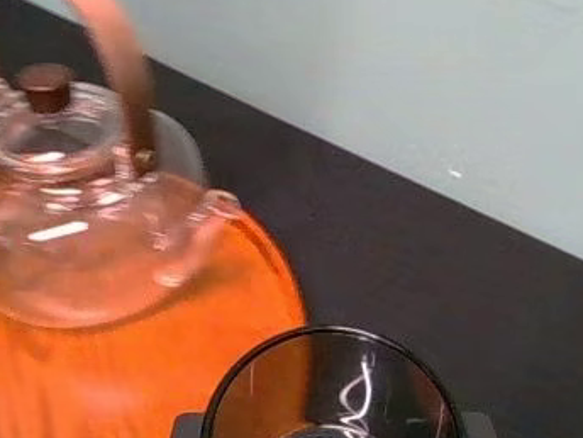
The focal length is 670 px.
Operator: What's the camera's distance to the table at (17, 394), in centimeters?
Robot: 32.8
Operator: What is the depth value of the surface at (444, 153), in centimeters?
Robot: 45.1
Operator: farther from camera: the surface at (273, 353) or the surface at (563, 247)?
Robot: surface at (563, 247)
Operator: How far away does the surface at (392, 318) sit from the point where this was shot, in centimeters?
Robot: 37.0
